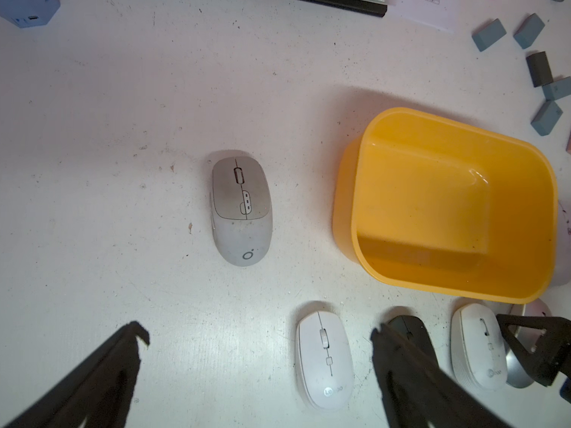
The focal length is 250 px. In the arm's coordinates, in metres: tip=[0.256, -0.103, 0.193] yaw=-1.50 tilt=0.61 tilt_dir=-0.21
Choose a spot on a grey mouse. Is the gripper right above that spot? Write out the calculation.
Grey mouse: pixel (240, 210)
Spot straight below the gripper: (222, 267)
Offset right in the image ~ 0.014 m
Offset up in the image ~ 0.056 m
Image right, in the arm's axes = (cos(yaw), sin(yaw)) = (cos(-1.50), sin(-1.50)) = (0.071, -0.997)
Image up, in the arm's axes = (-sin(yaw), cos(yaw)) = (0.997, 0.071)
Move = offset right * image right + offset up * image up = 0.014 * (0.071, -0.997) + 0.056 * (0.997, 0.071) = (0.057, -0.010) m
New position = tip + move = (0.256, -0.103) + (0.057, -0.010) = (0.313, -0.113) m
Distance to move = sqrt(0.057**2 + (-0.010)**2) = 0.058 m
Lined up (within 0.02 m)? 0.058 >= 0.02, so no
